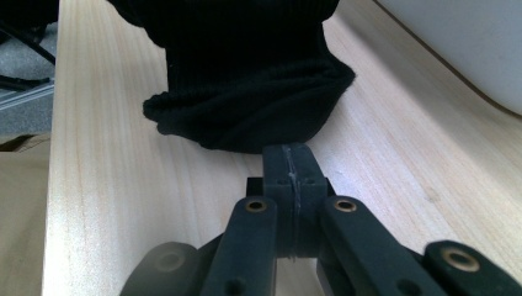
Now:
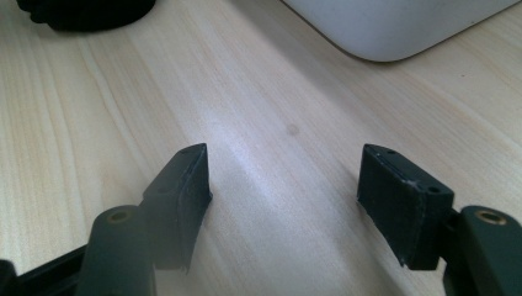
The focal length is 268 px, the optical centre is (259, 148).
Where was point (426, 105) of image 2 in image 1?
out of view
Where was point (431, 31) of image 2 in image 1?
out of view
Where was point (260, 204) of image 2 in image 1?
hidden
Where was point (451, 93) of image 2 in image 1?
out of view
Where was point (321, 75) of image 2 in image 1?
[463, 130]
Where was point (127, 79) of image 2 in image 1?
hidden
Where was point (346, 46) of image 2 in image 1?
[501, 99]
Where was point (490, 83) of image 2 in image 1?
out of view
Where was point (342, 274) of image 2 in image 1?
out of view
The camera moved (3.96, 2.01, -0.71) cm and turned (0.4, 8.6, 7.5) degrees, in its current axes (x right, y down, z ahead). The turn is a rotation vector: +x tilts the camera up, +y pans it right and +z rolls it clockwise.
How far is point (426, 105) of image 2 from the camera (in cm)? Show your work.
Match in image 1: out of view, so can't triangulate
Depth by eye ≈ 13.1 cm
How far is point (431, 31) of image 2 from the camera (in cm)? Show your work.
Match in image 1: out of view, so can't triangulate
Depth by eye ≈ 13.0 cm
